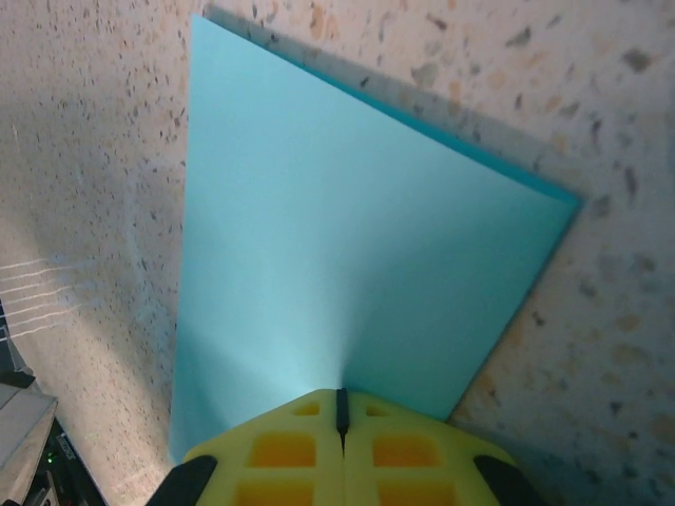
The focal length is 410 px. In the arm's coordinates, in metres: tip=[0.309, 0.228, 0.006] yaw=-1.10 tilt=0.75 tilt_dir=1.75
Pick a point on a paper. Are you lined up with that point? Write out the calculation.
Paper: pixel (360, 257)
Going straight down, the gripper lands at: (349, 407)
Offset right in the image: about 0.004 m
Offset up in the image: about 0.036 m
Image right, in the arm's axes = (cos(yaw), sin(yaw)) = (cos(-1.10), sin(-1.10)) = (0.454, -0.891)
Image up, in the arm's axes = (-sin(yaw), cos(yaw)) = (0.891, 0.454)
Move = offset right * image right + offset up * image up = 0.004 * (0.454, -0.891) + 0.036 * (0.891, 0.454) = (0.034, 0.013) m
Goal = tip + move = (0.309, 0.228) + (0.034, 0.013) = (0.343, 0.241) m
Distance to move = sqrt(0.034^2 + 0.013^2) = 0.036 m
Lined up (within 0.02 m)? 0.036 >= 0.02, so no
